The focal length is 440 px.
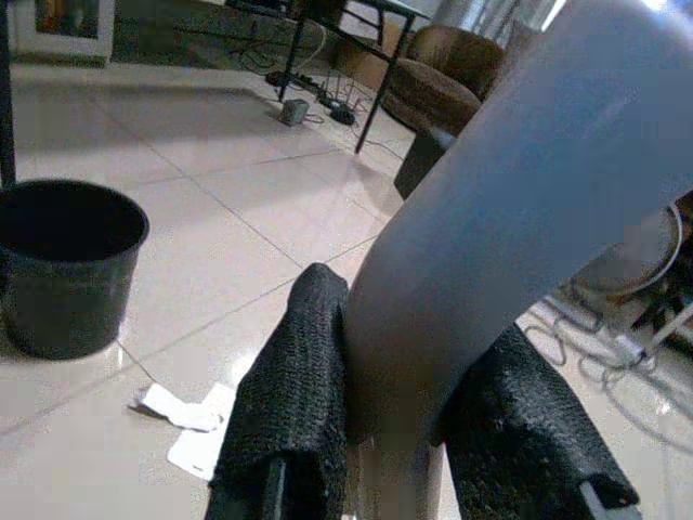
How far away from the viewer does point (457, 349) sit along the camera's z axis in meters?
0.061

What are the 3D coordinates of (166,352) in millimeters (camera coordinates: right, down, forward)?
(-332, 182, 823)

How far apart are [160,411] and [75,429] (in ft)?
0.388

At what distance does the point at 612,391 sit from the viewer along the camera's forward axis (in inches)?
50.42

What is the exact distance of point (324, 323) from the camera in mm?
70

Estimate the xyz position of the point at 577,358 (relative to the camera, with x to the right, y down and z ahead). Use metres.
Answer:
(0.717, 0.317, 1.355)

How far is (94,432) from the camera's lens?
2.183 feet

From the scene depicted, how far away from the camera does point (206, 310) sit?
94.1 cm

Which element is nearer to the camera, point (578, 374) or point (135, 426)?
point (135, 426)

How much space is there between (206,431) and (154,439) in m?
0.079

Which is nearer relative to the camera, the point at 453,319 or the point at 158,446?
the point at 453,319

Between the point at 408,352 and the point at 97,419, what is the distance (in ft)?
2.533

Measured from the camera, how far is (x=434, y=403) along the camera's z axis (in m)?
0.066

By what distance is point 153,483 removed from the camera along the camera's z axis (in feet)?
2.091

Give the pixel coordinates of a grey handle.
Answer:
(520, 205)

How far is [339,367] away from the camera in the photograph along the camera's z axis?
63 millimetres

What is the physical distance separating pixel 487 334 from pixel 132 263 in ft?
2.426

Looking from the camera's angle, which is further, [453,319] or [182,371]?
[182,371]
